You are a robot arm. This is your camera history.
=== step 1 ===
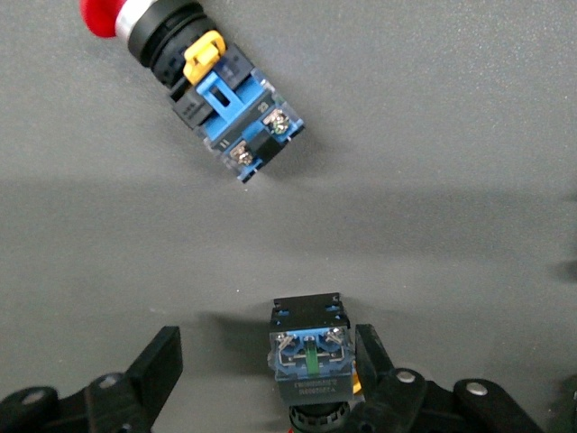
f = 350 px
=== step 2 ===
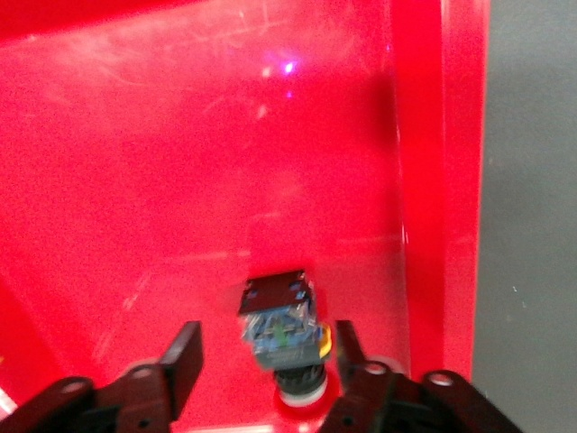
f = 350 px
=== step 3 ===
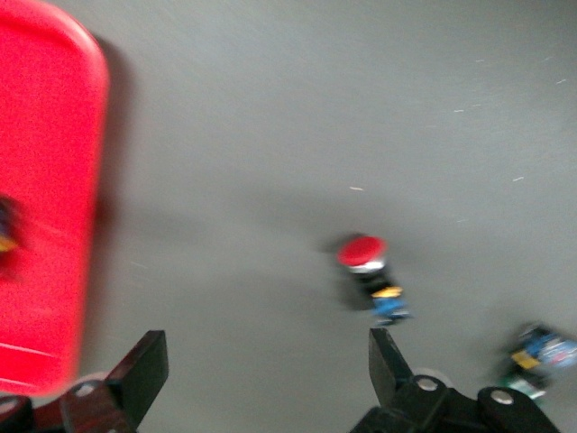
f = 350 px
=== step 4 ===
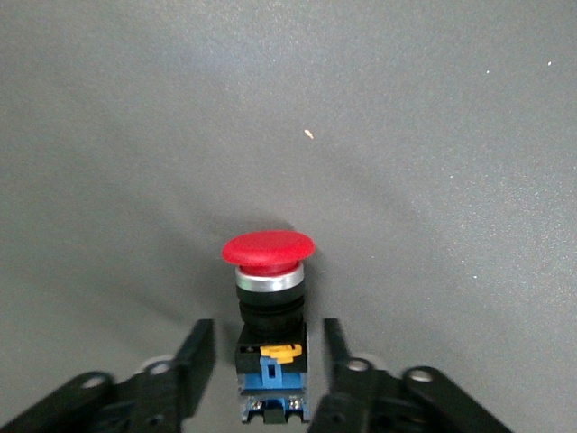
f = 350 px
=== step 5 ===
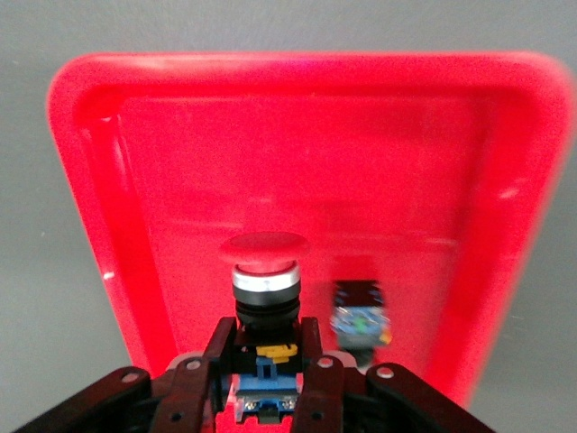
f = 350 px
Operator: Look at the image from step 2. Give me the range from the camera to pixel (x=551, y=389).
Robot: 9.0 in
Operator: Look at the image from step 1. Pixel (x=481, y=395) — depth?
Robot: 3.8 in
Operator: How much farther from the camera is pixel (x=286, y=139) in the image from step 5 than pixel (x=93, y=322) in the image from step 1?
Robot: 1.3 in
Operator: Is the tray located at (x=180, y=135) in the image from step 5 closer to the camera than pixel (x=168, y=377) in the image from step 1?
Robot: No
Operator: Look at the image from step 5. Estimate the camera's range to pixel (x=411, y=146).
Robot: 8.2 in
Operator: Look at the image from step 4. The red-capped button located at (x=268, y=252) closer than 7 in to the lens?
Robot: Yes
